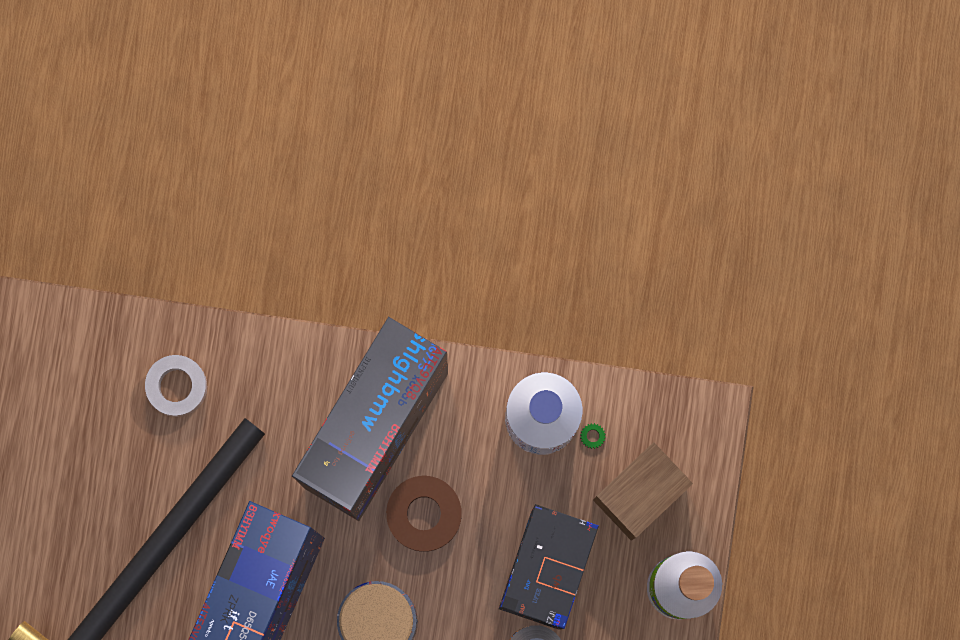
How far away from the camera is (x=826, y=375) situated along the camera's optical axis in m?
3.634

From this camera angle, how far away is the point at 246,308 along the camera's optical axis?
3.639 metres

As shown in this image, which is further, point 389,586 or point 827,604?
point 827,604

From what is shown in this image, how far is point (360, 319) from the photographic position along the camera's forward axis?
3.638 m

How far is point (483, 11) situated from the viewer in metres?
3.678

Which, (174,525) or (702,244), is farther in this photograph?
(702,244)

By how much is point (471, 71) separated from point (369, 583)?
40.63 inches

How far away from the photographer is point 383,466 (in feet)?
9.080

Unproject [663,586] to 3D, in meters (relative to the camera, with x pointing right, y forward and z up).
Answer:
(0.165, 2.744, -0.239)

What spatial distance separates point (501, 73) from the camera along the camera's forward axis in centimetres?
367.0

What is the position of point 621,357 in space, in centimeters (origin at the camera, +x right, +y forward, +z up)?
(16.8, 363.5, -4.5)

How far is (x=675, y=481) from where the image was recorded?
282.3 centimetres

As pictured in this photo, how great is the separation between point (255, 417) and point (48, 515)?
0.217 meters

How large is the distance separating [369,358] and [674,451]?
36.9cm

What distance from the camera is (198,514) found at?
9.458 ft

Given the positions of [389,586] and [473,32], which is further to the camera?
[473,32]

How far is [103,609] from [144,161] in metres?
0.916
